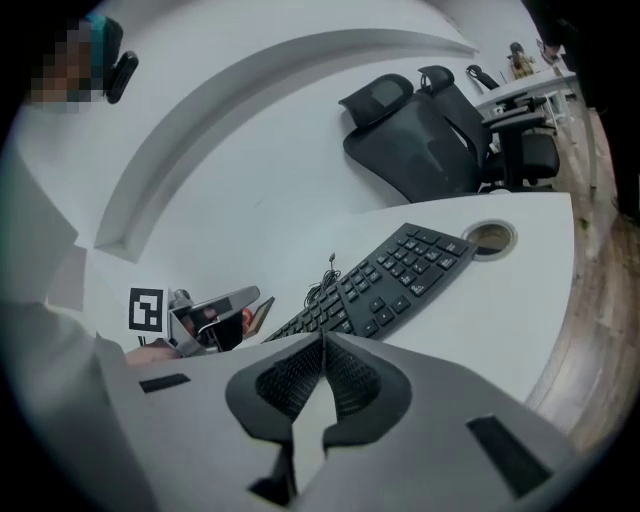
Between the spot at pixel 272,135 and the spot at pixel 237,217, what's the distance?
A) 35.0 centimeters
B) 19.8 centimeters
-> A)
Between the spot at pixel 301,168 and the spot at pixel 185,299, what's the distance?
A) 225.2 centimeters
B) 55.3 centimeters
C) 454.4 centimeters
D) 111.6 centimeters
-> B)
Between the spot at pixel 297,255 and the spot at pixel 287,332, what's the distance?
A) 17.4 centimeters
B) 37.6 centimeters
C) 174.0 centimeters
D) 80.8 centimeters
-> B)
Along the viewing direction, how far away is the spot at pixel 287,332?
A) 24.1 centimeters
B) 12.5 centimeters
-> A)
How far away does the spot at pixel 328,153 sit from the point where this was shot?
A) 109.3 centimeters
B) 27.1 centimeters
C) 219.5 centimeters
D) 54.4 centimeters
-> D)
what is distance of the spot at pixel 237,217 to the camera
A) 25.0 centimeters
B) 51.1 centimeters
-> B)
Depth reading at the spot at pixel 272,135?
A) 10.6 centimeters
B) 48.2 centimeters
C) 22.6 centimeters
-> B)
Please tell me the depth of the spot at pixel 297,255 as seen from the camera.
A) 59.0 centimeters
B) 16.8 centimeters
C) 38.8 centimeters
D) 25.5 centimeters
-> A)
